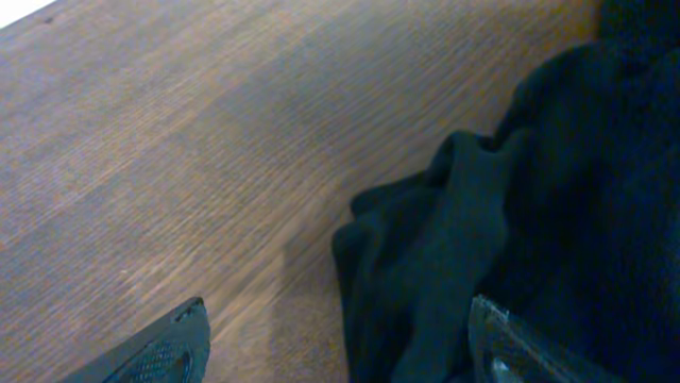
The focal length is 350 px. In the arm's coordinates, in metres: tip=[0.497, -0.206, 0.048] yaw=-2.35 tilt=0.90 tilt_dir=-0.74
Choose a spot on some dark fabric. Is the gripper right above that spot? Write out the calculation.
Dark fabric: pixel (532, 222)
Where the gripper would land: (343, 327)
Error right in the picture ~ 0.083 m
Error up in the picture ~ 0.043 m
Picture right, in the arm's axes = (cos(yaw), sin(yaw)) = (cos(-2.35), sin(-2.35)) = (-0.703, -0.711)
Picture up, in the arm's axes = (-sin(yaw), cos(yaw)) = (0.711, -0.703)
Move = error right * picture right + error up * picture up = 0.083 * (-0.703, -0.711) + 0.043 * (0.711, -0.703) = (-0.028, -0.089) m
Goal = tip + move = (0.497, -0.206) + (-0.028, -0.089) = (0.469, -0.295) m
Length of the move = sqrt((-0.028)**2 + (-0.089)**2) = 0.093 m
Lined up (within 0.02 m)? 0.093 >= 0.02, so no
